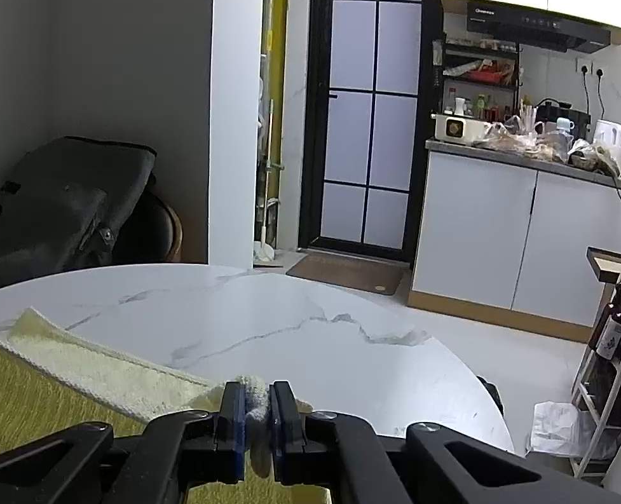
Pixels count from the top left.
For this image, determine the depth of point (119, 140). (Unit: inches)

39.0 inches

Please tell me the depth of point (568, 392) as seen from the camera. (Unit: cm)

157.2 centimetres

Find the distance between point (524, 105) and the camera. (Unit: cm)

206.0 centimetres

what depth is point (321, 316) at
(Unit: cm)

49.4 centimetres

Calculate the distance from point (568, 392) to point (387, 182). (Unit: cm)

148.4 centimetres

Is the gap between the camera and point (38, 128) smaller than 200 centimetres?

yes

